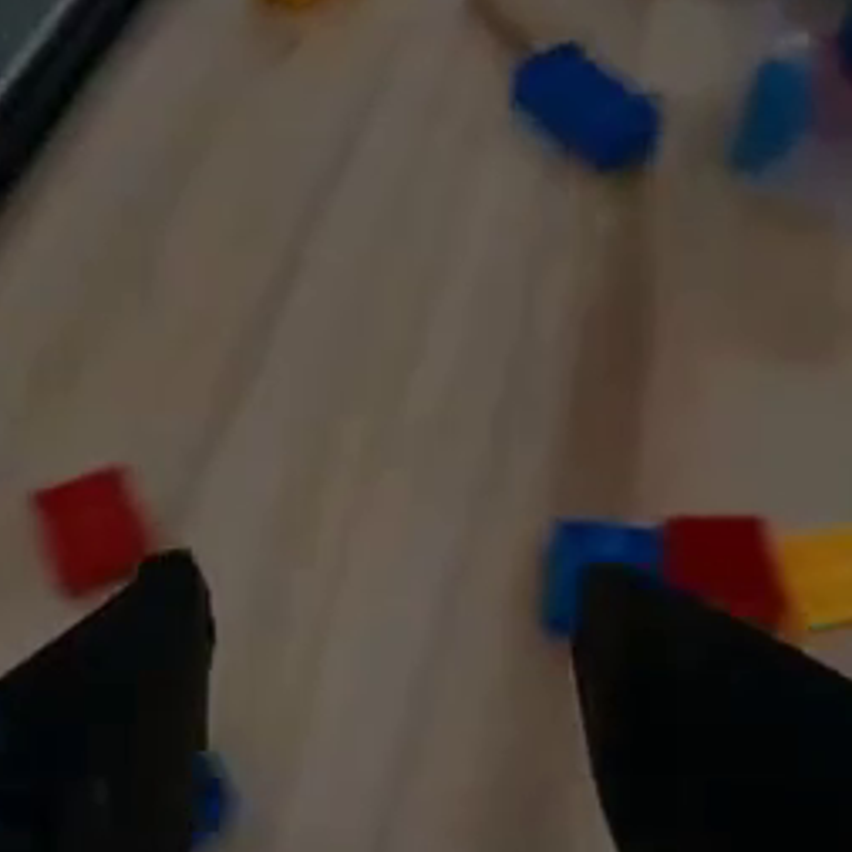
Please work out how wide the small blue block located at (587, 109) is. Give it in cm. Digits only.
4.0
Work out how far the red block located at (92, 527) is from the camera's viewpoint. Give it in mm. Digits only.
347
